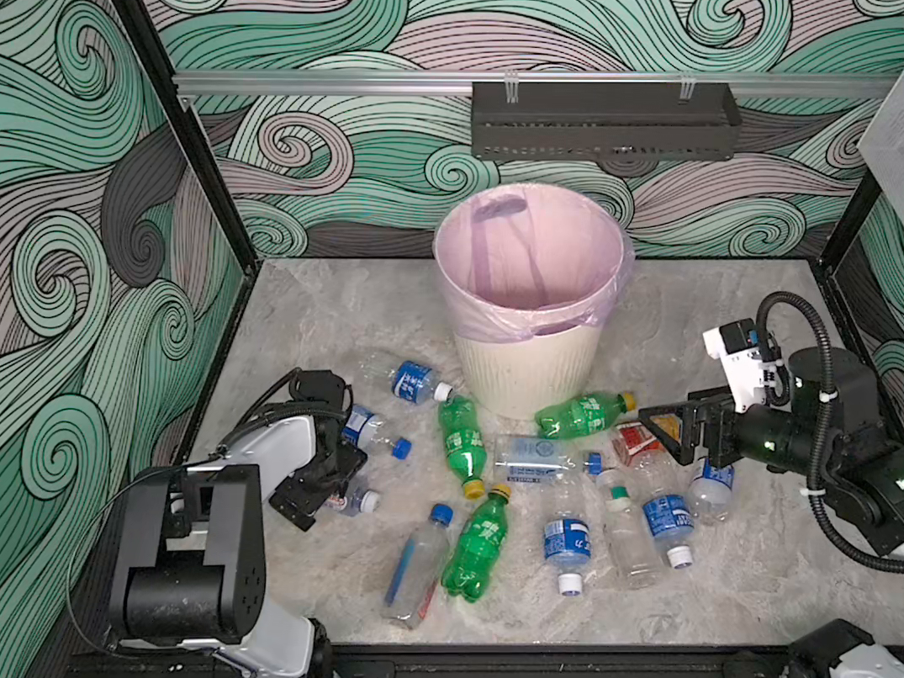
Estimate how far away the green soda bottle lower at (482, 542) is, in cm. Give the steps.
Opposite edges: (454, 597), (509, 487)
Physical span ≈ 16.3 cm
Span in the image = √((509 − 454)² + (597 − 487)²) = 123 px
Focal length ≈ 610 px
Distance from the camera = focal length × physical span / span in the image = 610 × 16.3 / 123 = 80.8 cm
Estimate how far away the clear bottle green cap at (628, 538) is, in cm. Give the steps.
Opposite edges: (615, 487), (642, 590)
Physical span ≈ 13.9 cm
Span in the image = √((642 − 615)² + (590 − 487)²) = 106 px
Distance from the camera = focal length × physical span / span in the image = 610 × 13.9 / 106 = 80.0 cm
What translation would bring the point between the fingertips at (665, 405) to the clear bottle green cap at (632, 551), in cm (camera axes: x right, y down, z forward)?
-0.8, 23.2, 15.4
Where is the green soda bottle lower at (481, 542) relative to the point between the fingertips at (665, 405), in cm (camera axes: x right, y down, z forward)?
-22.1, 20.0, 10.1
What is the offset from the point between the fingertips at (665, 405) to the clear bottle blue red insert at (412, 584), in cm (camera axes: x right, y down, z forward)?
-31.6, 26.3, 12.0
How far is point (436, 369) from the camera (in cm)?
106.1
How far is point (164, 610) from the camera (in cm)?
44.3
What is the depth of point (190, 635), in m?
0.454
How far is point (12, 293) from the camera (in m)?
0.690
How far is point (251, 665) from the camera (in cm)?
57.2
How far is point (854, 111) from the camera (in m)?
1.028
